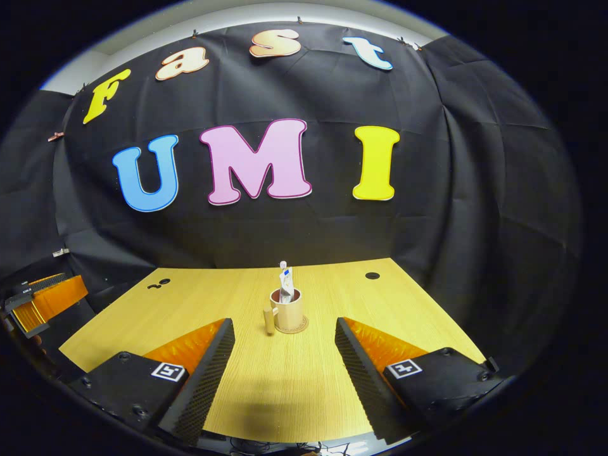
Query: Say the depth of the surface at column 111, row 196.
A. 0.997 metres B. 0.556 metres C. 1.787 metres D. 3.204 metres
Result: B.
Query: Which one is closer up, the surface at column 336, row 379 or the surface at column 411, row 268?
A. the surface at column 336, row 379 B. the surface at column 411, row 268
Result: A.
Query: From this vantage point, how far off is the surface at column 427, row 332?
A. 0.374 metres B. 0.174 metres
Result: A.
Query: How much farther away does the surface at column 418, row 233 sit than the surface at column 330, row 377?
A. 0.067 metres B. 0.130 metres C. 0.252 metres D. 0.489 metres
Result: D.
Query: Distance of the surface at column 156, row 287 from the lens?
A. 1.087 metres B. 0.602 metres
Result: B.
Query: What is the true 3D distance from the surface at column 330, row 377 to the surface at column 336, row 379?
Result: 0.013 metres
